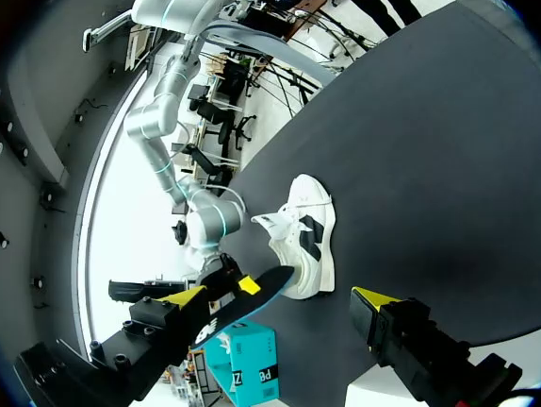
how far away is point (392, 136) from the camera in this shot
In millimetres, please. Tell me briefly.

From the viewpoint of this photo, point (392, 136) is 321 millimeters away.

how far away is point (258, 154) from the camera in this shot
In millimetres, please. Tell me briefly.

From the viewpoint of this photo, point (258, 154) is 840 millimeters away.

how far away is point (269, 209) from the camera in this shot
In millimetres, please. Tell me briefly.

From the viewpoint of this photo, point (269, 209) is 688 millimeters away.

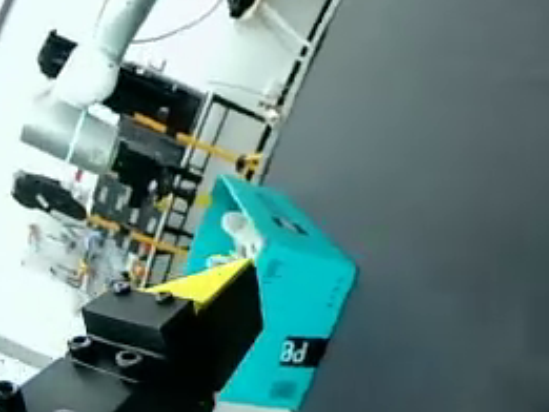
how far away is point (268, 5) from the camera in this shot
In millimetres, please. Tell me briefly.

From the viewpoint of this photo, point (268, 5) is 2864 millimeters away.

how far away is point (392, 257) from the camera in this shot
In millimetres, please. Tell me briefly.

From the viewpoint of this photo, point (392, 257) is 593 millimeters away.

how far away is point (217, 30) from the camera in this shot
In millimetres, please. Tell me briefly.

From the viewpoint of this photo, point (217, 30) is 3154 millimeters away.

